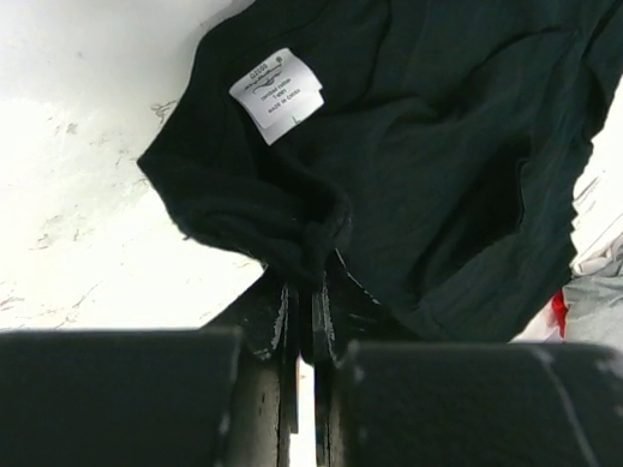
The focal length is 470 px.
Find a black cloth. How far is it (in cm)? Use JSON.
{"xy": [468, 28], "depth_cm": 24.5}
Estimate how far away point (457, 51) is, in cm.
25.0
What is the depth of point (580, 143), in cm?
41.9
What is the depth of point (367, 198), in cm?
26.7
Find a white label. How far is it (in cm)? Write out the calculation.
Position in the image: (279, 94)
Edges: (251, 115), (310, 70)
Size in pixels = sqrt((310 - 251)^2 + (115 - 70)^2) = 74 px
Physical size: about 3.1 cm
Depth = focal length * physical size / size in pixels = 470 * 3.1 / 74 = 19.7 cm
